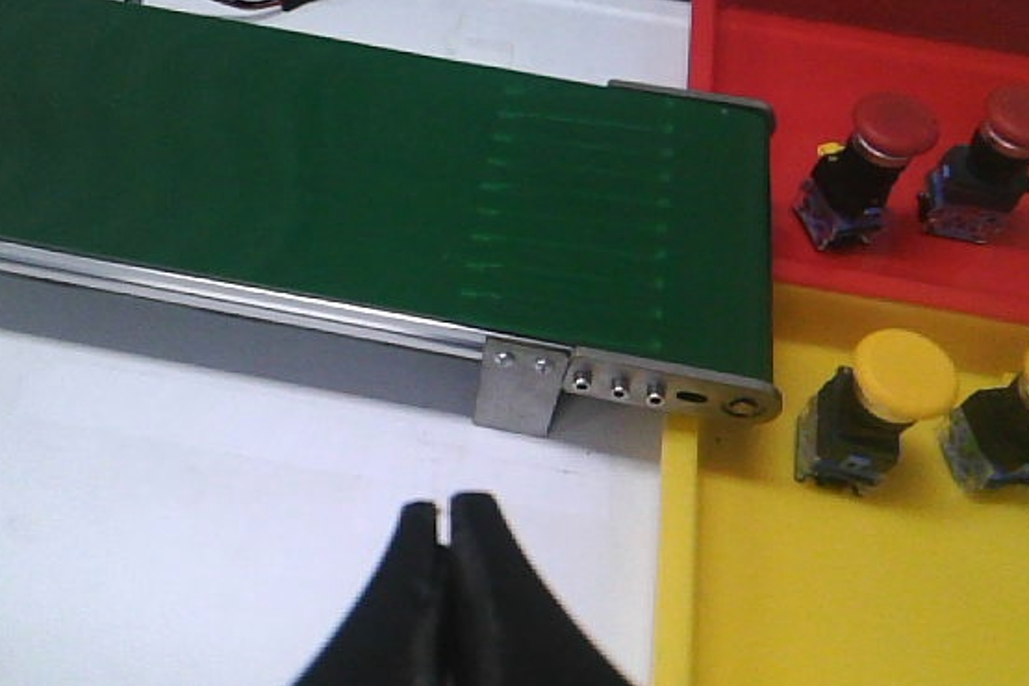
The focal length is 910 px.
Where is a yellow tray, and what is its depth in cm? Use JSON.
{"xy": [848, 638], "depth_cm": 35.5}
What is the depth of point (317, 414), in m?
0.406
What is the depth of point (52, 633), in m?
0.348
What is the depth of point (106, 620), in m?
0.352
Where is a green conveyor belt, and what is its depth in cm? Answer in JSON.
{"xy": [494, 201], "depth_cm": 38.7}
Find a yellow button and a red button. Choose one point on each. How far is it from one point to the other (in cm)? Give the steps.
Yellow button: at (905, 377), depth ~ 33.5 cm
Red button: at (894, 123), depth ~ 40.9 cm
Offset across the image ~ 11.3 cm
Depth offset = 40.9 - 33.5 = 7.4 cm
Distance = sqrt(offset across the image**2 + depth offset**2) = sqrt(11.3**2 + 7.4**2) = 13.5 cm
